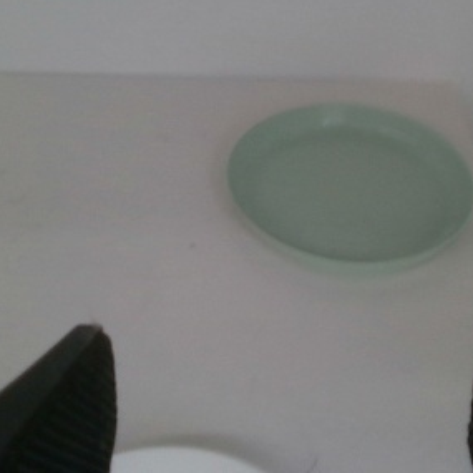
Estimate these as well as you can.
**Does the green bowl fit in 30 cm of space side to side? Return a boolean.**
true

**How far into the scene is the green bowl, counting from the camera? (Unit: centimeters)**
58.6

